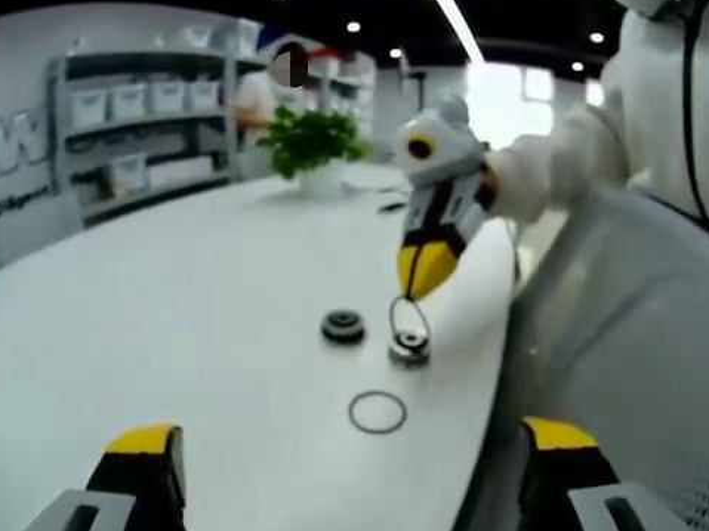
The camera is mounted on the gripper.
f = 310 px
The real-world distance between point column 206, row 154 and point column 256, row 19 is approximately 175 centimeters.
Between point column 357, row 298 and point column 206, row 154, the lens is nearest to point column 357, row 298.
Measured from the camera, point column 125, row 104 is 152 centimeters away.
